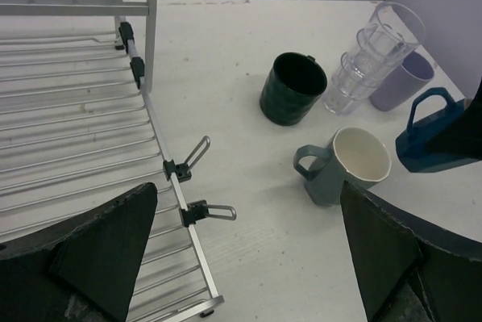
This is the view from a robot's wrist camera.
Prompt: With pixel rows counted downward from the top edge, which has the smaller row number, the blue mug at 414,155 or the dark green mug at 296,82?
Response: the dark green mug

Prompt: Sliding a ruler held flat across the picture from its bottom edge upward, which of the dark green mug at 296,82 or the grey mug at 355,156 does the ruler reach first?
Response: the grey mug

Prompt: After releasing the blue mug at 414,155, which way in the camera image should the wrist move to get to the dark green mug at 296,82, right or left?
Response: left

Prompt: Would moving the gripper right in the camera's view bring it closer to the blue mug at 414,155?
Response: yes

